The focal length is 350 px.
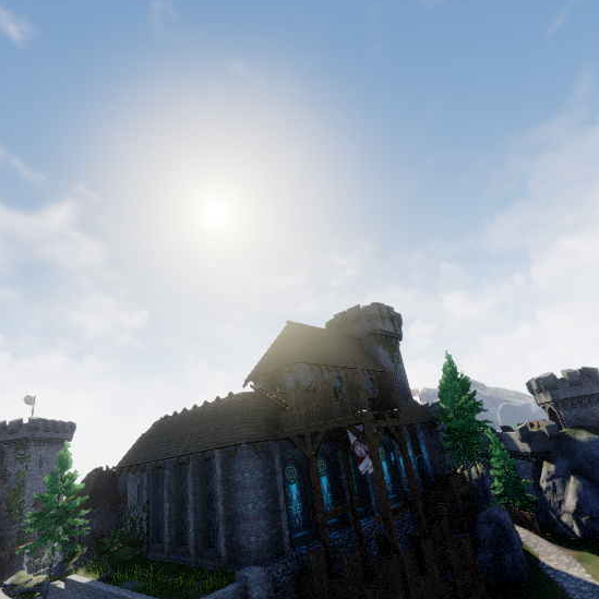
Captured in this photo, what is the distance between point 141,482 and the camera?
1015 inches

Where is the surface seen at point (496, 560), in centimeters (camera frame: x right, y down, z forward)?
(1633, 2187, 2818)

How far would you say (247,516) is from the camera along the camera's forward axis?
17.8m

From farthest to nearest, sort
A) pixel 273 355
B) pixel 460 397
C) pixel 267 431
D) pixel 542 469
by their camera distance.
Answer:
pixel 542 469 > pixel 460 397 > pixel 273 355 > pixel 267 431

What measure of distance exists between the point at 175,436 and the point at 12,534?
4529 cm

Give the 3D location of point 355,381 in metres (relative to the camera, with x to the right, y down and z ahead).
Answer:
(2.79, 4.30, 17.40)

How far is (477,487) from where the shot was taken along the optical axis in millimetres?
35130

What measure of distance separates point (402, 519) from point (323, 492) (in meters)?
8.48

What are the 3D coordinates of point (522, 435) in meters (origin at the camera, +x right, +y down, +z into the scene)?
(29.75, 18.75, 46.35)

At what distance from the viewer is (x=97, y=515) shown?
32.1 m

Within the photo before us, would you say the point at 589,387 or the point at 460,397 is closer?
the point at 460,397

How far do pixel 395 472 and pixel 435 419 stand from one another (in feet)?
37.0

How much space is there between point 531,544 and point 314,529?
28.8 meters

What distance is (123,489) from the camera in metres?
33.6

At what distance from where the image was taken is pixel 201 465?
2105 cm

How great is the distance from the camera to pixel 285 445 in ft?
69.7

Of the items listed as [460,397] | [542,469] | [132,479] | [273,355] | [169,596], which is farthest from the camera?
[542,469]

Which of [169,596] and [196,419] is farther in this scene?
[196,419]

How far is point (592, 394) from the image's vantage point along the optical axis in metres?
44.7

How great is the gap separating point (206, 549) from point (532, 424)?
2176 inches

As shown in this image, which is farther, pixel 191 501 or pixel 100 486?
pixel 100 486

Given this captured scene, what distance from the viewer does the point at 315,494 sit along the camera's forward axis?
17.5 metres

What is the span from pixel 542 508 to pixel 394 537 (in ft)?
136
